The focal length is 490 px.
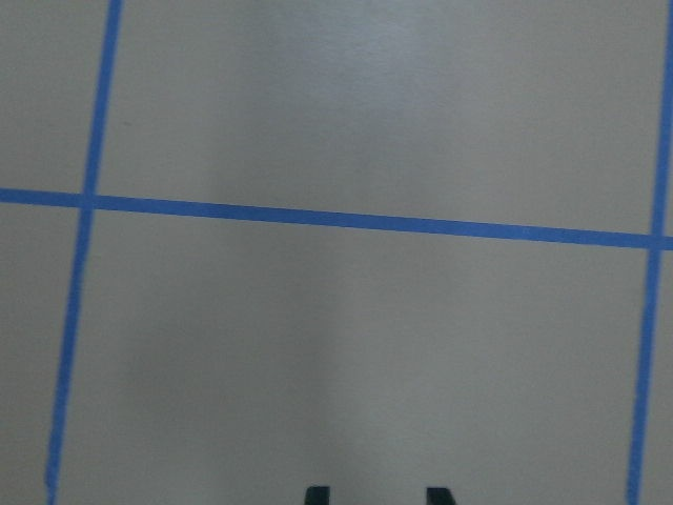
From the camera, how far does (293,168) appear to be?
1.116 ft

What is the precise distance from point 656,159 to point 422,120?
0.17 m

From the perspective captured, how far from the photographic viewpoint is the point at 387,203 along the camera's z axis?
34.1 cm

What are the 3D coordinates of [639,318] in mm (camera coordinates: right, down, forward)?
(214, 48, 342)

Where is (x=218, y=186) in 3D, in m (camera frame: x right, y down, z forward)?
(-0.083, -0.045, 0.339)

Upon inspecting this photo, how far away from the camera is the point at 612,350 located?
1.120 ft

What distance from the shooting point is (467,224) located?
0.34 metres

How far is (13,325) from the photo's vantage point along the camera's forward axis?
0.33 meters

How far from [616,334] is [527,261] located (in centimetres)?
8.1

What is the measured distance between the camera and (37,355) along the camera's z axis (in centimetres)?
33.4

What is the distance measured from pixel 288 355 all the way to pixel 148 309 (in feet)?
0.34

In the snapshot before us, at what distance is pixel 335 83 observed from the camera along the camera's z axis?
34.2 centimetres

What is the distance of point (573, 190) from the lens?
0.34 metres

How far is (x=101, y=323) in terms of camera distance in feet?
1.10

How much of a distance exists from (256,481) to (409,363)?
0.440 ft

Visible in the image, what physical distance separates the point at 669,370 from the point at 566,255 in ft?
0.36

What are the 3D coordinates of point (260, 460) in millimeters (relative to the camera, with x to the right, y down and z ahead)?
(-53, 145, 336)

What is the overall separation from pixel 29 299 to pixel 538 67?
1.285 ft
